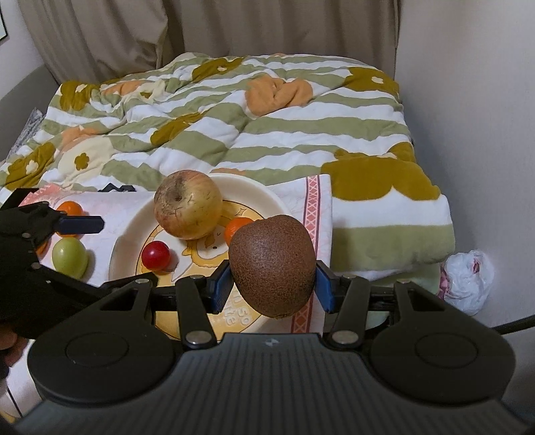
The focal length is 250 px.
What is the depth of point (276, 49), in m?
1.109
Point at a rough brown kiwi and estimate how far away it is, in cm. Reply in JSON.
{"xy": [272, 257], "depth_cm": 12.6}
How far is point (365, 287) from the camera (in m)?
0.090
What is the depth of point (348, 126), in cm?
63.1
